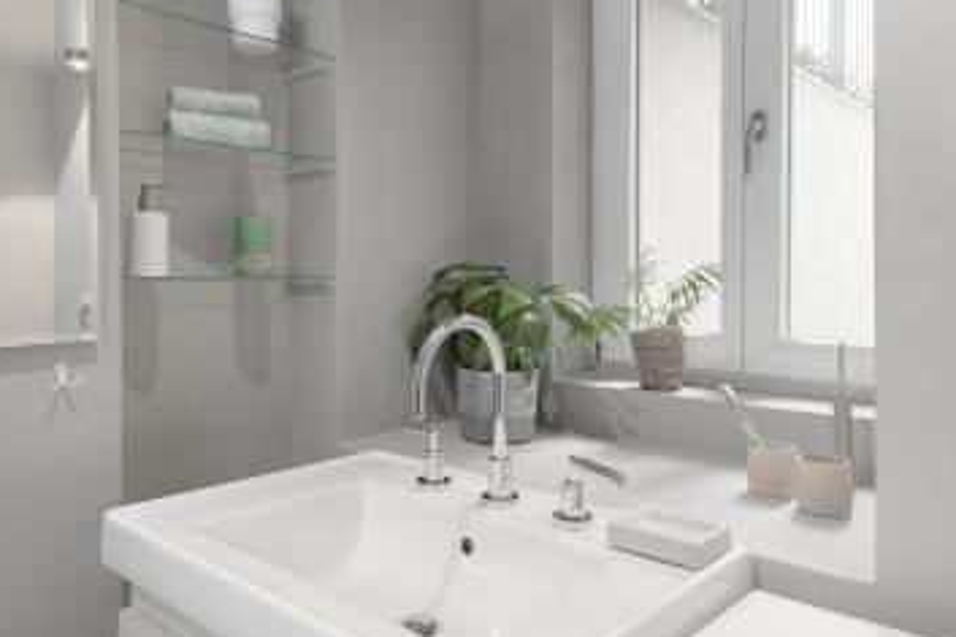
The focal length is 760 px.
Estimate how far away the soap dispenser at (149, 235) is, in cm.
135.9
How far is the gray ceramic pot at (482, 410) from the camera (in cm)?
160.2
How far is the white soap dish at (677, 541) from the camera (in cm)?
94.0
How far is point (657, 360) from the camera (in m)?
1.61
